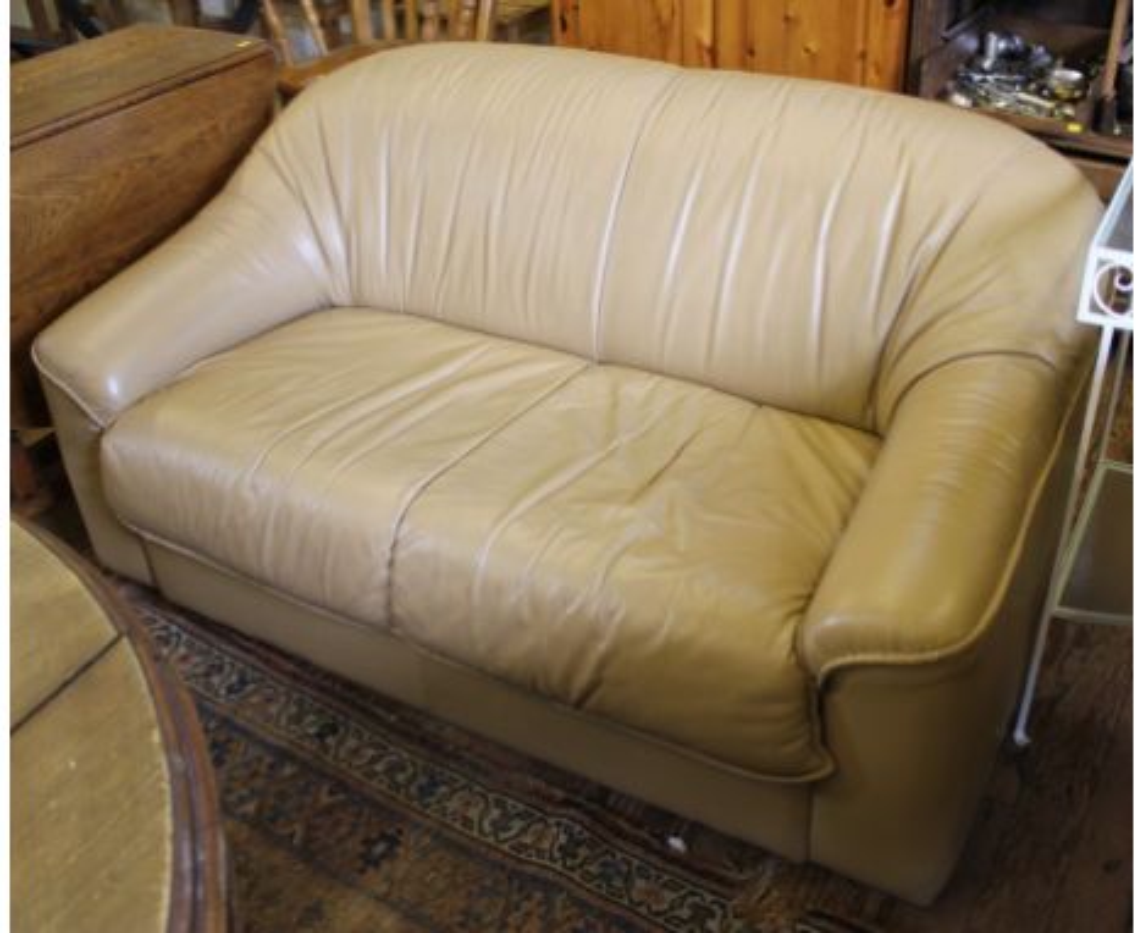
How long is it, the curved sofa backrest top @ column 682, row 221? Roughly is fine. Reply in plain English.
Answer: A ruler laid along the curved sofa backrest top @ column 682, row 221 would read about 1.4 m.
How long is it, the sofa base skirt @ column 497, row 709? Roughly is fine. Reply in plain English.
Answer: A ruler laid along the sofa base skirt @ column 497, row 709 would read about 1.1 m.
How long is it, the white metal stand @ column 1112, row 321? Roughly is fine. Reply in plain English.
Answer: A ruler laid along the white metal stand @ column 1112, row 321 would read about 0.8 m.
How long is it, the sofa seat cushion @ column 514, row 516? Roughly is fine. Reply in plain English.
Answer: A ruler laid along the sofa seat cushion @ column 514, row 516 would read about 1.1 m.
How wide must the gripper open to fit around the sofa arm rest @ column 941, row 516? Roughly is fine. Reply in plain English.
Answer: From the image, the width of the sofa arm rest @ column 941, row 516 is estimated at 0.2 m.
Determine the distance from the white metal stand @ column 1112, row 321 to the curved sofa backrest top @ column 682, row 221. Roughly is fine. Reply in plain English.
Answer: Going straight from the white metal stand @ column 1112, row 321 to the curved sofa backrest top @ column 682, row 221 covers 0.8 m.
